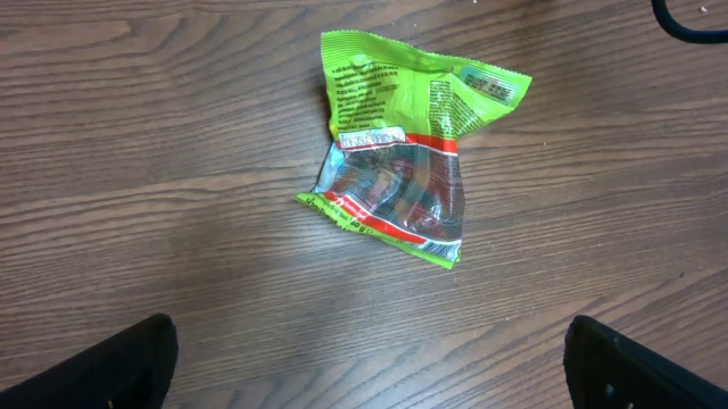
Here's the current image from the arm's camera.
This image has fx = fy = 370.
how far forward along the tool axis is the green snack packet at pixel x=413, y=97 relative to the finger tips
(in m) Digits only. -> 0.184
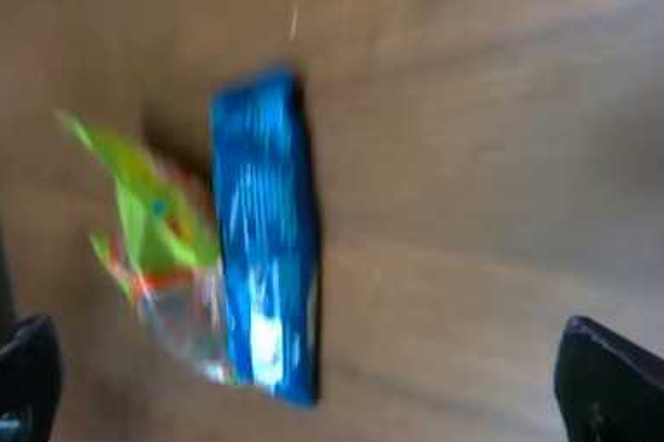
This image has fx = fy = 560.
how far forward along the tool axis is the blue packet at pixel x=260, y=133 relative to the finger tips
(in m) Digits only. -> 0.192
